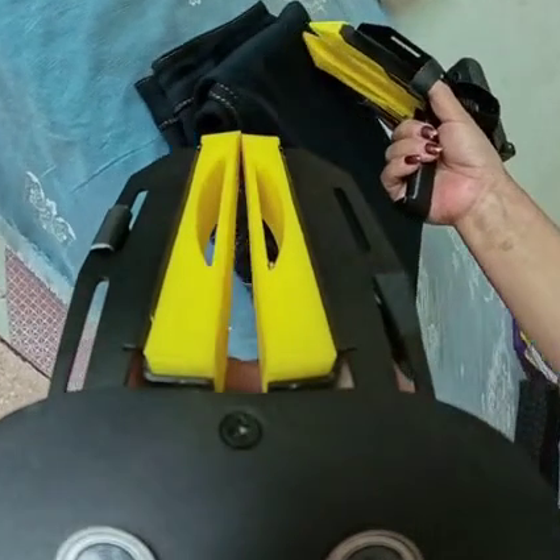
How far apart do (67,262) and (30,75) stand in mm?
303

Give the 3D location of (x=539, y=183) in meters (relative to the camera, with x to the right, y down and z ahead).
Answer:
(1.277, -0.363, 1.539)

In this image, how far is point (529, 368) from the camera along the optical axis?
5.070 ft

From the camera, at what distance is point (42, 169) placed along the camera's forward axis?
0.336 m

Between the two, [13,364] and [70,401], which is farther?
[13,364]

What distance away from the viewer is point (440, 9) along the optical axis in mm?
1067

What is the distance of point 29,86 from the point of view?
0.247m

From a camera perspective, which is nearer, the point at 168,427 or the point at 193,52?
the point at 168,427

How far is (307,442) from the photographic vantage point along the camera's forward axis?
0.194ft

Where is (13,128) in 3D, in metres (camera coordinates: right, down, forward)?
(-0.281, -0.139, 0.301)

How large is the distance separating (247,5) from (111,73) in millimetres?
321

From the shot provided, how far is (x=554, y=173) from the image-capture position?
147.0cm

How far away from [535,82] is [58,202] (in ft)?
5.526

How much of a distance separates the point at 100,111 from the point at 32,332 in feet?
2.540

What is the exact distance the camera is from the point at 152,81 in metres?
0.291

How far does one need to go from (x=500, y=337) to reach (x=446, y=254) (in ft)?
1.952

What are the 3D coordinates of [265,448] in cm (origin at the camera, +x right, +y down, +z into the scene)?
(-0.2, 2.7, 5.8)

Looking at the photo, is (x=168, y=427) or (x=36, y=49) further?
(x=36, y=49)

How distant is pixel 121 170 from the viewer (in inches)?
12.10

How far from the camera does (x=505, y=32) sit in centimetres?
106.1

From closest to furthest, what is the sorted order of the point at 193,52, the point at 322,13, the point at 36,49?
the point at 36,49 < the point at 193,52 < the point at 322,13

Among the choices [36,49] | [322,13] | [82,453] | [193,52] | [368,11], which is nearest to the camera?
[82,453]

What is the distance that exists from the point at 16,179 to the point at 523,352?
181.0cm
